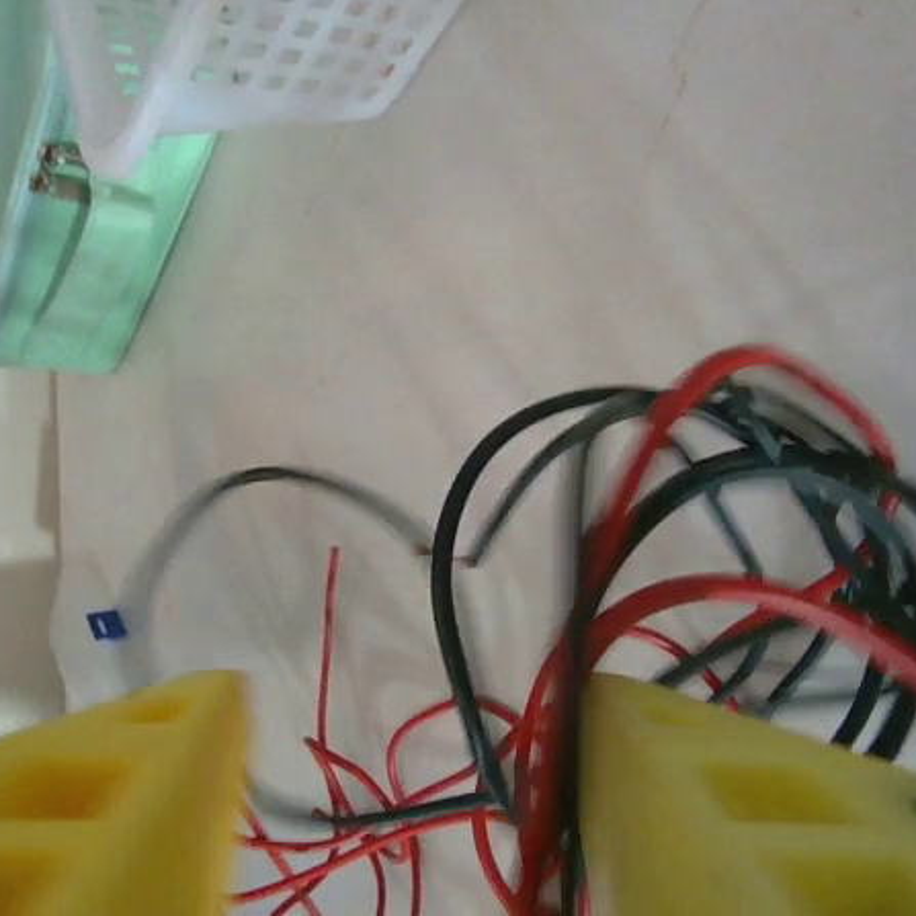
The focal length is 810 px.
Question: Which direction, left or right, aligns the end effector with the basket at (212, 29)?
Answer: Going by the photo, left.

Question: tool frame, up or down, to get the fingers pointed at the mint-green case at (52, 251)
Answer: Go down.

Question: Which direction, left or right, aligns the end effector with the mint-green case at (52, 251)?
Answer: Going by the photo, left.

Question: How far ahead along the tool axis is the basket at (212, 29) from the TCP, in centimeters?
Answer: Approximately 16.0 cm.

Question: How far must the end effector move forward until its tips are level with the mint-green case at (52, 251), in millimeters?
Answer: Roughly 343 mm.

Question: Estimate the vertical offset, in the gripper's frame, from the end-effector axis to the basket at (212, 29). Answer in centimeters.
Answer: The gripper should go 7.0 cm up.

